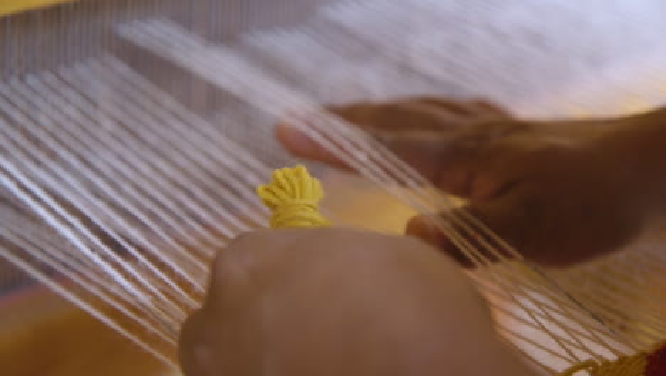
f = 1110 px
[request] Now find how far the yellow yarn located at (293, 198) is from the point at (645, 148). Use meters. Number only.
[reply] 0.226
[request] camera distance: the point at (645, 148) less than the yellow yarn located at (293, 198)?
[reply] No
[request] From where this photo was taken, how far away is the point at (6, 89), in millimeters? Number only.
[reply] 575
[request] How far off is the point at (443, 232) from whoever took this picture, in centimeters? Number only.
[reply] 53.2
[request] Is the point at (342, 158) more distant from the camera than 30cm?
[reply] Yes
